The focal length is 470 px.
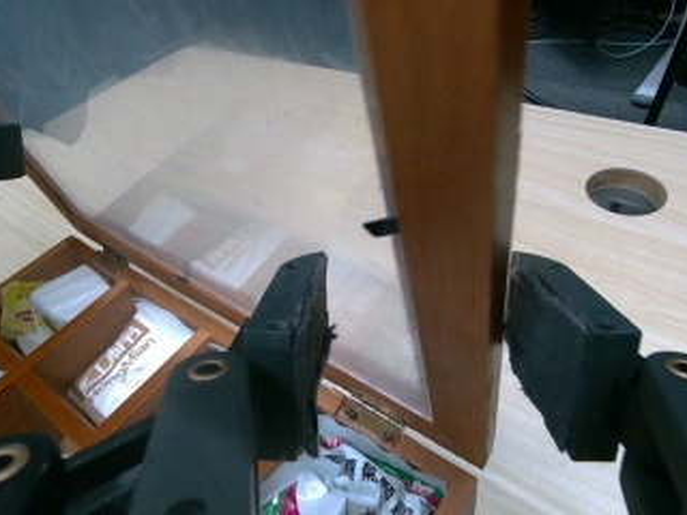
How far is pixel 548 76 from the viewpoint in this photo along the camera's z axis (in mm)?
1554

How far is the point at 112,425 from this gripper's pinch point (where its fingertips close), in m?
0.15

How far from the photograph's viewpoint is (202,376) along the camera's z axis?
0.07 m

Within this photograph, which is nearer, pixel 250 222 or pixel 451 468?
pixel 250 222

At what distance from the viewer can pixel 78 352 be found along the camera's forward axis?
234 mm

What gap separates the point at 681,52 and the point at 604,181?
0.74m

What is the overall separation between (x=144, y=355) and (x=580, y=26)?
66.70 inches

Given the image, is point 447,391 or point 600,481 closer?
point 447,391

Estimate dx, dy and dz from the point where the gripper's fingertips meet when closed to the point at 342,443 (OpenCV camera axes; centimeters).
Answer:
(-1.7, 6.3, 6.3)

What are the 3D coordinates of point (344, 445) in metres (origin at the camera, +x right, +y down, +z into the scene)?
(0.001, 0.070, 0.173)

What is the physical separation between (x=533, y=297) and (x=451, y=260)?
2.1cm

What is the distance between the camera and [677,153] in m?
0.32

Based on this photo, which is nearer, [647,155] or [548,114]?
[647,155]

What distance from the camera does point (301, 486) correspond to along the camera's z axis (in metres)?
0.17

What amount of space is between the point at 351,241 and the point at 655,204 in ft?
0.96

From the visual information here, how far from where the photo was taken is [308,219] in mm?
97

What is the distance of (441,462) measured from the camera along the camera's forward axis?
0.16 meters

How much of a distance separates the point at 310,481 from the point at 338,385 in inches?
1.39

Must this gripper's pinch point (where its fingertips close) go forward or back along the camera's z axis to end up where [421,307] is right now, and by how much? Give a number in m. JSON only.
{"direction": "back", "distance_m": 0.022}

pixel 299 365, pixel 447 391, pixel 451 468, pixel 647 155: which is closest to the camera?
pixel 299 365

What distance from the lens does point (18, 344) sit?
10.62 inches

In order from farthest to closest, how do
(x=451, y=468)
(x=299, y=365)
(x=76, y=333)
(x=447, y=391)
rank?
(x=76, y=333) > (x=451, y=468) > (x=447, y=391) > (x=299, y=365)

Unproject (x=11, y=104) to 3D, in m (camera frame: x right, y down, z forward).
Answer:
(-0.141, -0.066, 0.208)

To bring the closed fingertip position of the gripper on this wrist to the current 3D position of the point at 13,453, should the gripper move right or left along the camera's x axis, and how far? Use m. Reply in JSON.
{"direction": "left", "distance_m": 0.054}

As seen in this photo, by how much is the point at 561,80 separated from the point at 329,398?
1.66 metres

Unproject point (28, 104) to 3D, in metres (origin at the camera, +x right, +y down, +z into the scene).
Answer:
(-0.126, -0.062, 0.196)

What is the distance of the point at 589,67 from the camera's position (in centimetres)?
154.5
